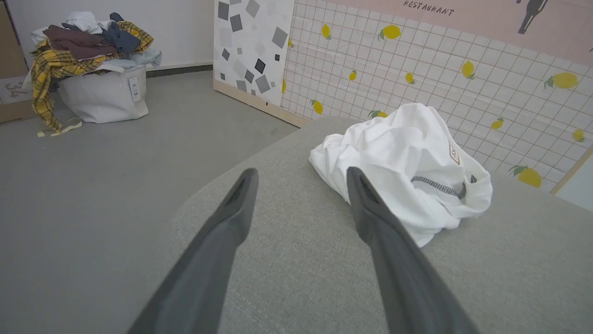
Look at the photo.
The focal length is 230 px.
Between the garment at x=403, y=162 and the spot at pixel x=206, y=144, the more distant from the lens is the spot at pixel x=206, y=144.
The spot at pixel x=105, y=158 and the garment at x=403, y=162 are 1.066m apart.
The direct distance between the spot at pixel x=184, y=48 and the spot at pixel x=458, y=171 works out to 1.905m.
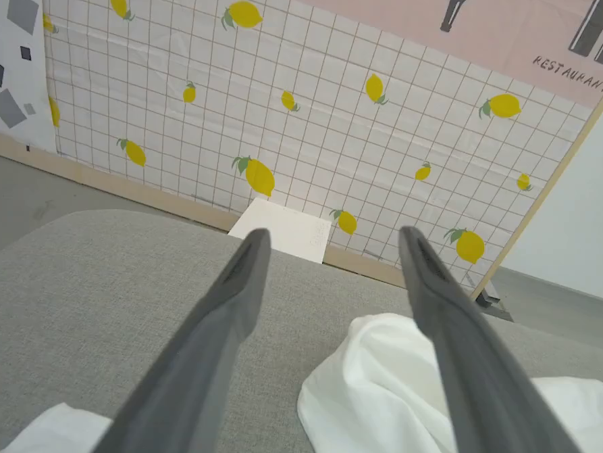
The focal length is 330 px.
The lemon-patterned wall panel at x=312, y=119 and the spot at pixel x=404, y=136 are 0.218m apart.
The direct distance between the white box at x=286, y=230 and the spot at pixel x=300, y=424 works out to 0.606m.
